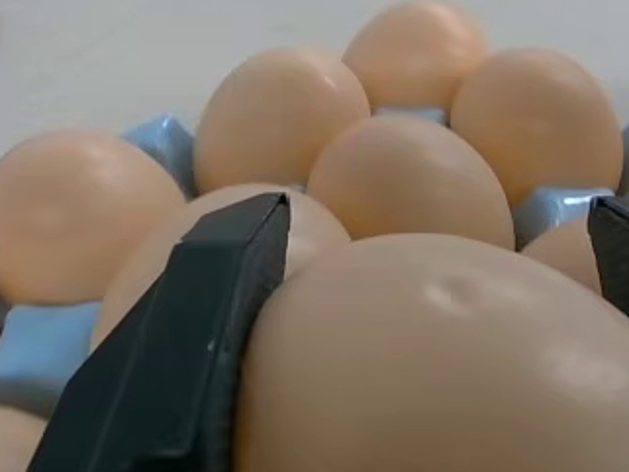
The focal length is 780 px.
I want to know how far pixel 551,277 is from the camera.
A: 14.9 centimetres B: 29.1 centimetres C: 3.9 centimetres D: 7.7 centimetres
D: 7.7 centimetres

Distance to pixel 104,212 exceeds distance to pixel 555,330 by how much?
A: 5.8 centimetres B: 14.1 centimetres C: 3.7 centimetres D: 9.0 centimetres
D: 9.0 centimetres

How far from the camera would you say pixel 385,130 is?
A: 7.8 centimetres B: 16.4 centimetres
B: 16.4 centimetres

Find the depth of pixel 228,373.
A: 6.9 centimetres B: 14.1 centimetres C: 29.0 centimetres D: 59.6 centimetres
A: 6.9 centimetres

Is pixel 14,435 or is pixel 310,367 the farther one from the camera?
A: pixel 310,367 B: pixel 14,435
B: pixel 14,435

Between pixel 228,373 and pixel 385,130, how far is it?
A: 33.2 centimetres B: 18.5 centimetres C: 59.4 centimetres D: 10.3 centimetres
D: 10.3 centimetres

